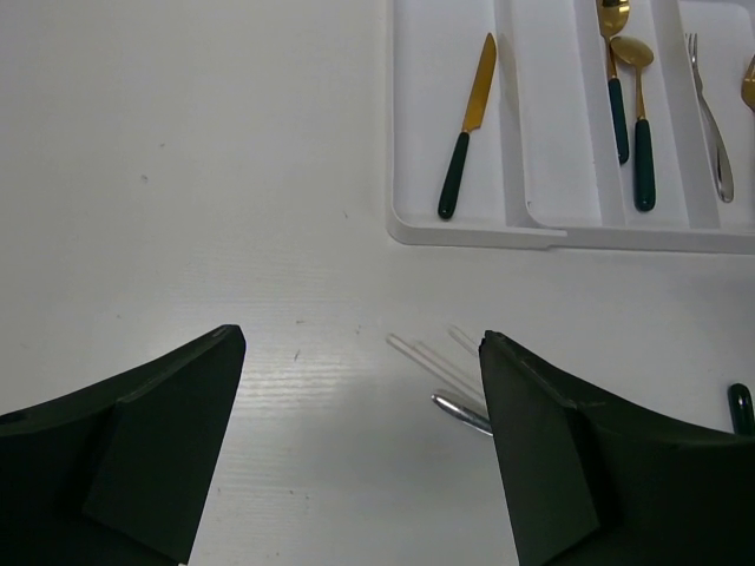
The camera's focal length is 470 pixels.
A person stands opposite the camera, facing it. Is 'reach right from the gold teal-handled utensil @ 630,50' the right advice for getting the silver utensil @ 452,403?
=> yes
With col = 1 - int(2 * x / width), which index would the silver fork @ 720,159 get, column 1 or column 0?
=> column 0
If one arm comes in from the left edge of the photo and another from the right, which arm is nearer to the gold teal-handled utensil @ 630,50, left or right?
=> right
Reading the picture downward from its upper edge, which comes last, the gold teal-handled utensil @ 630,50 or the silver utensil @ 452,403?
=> the silver utensil
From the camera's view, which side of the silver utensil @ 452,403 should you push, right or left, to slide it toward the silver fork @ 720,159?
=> left
